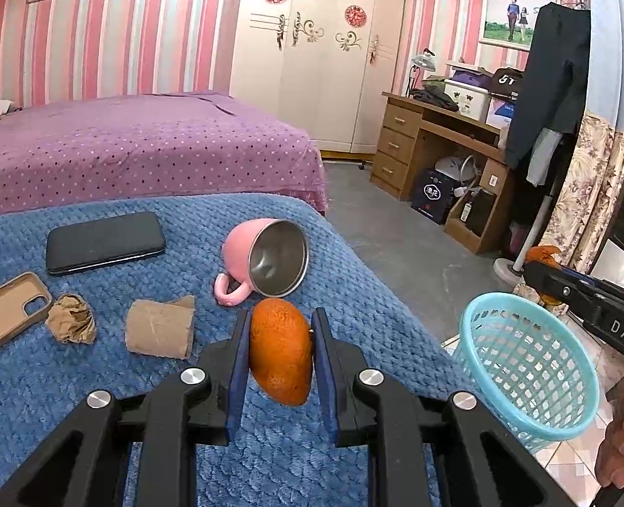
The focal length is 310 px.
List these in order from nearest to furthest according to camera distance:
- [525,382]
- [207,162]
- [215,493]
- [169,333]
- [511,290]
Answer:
[215,493] → [169,333] → [525,382] → [207,162] → [511,290]

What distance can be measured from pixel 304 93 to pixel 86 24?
2.03 meters

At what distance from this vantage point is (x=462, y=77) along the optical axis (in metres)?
1.78

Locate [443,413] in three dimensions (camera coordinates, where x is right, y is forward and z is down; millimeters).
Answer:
(36, 69, 42)

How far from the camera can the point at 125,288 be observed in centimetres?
27.6

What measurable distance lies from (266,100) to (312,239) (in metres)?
2.14

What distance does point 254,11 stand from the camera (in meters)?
1.73

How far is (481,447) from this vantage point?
52mm

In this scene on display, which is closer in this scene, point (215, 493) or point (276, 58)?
point (215, 493)

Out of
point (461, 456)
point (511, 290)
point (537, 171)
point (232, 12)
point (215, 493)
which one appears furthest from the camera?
point (232, 12)

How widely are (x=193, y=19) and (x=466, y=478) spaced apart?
3013 millimetres

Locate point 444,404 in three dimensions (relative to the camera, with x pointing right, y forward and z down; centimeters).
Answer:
(3.7, 7.2, 4.1)

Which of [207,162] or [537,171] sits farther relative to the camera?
[537,171]

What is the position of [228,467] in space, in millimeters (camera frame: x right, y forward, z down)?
(-51, 164, 141)

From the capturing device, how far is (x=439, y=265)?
147.2cm

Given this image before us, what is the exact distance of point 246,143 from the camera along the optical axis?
3.161 feet

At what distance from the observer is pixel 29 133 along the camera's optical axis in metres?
0.80

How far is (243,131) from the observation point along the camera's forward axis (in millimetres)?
1012

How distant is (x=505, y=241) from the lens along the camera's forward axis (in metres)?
1.67

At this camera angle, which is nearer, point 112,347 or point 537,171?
point 112,347

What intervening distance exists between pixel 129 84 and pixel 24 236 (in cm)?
256.0

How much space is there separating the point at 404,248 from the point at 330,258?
1250 millimetres

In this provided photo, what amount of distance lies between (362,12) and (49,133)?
253.9 cm
